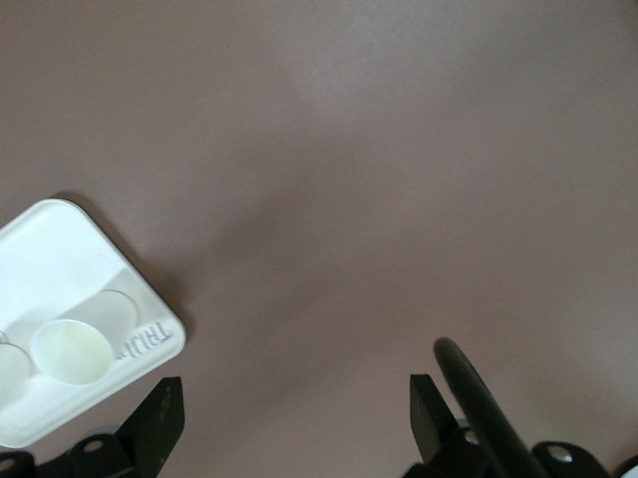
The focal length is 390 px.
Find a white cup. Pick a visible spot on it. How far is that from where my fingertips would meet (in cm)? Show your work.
Where the fingertips would meet: at (295, 380), depth ≈ 16.4 cm
White cup: at (76, 346), depth ≈ 37.5 cm
Ahead = object depth − fingertip depth = 37.5 − 16.4 = 21.1 cm
Right of the fingertips ≈ -23.0 cm
Down from the fingertips ≈ 4.4 cm
Distance = √(ahead² + right² + down²) = √(21.1² + (-23.0)² + 4.4²) = 31.5 cm
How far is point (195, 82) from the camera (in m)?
0.37
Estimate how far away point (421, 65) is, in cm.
36.8
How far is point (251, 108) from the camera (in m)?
0.38
